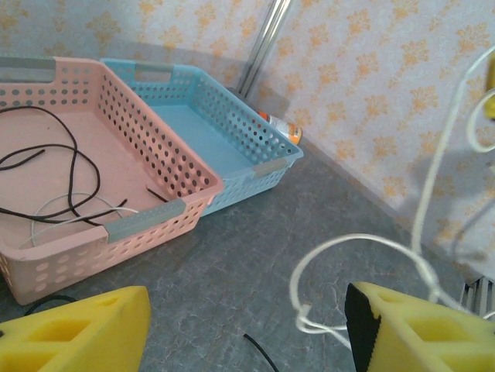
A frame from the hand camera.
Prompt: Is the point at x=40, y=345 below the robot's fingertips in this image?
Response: yes

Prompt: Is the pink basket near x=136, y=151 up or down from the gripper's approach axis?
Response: down

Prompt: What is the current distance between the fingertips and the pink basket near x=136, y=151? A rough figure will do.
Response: 38 cm

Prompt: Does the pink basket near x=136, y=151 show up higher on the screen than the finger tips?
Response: yes

